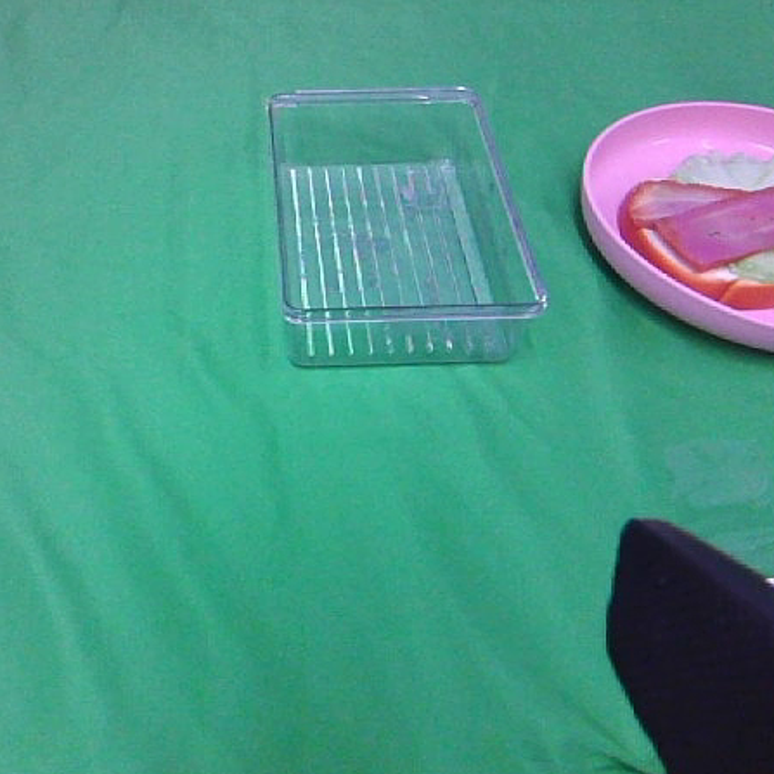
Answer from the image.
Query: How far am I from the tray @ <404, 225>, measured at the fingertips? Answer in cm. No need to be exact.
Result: Roughly 44 cm.
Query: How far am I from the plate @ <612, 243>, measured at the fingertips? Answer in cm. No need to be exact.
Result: Roughly 43 cm.
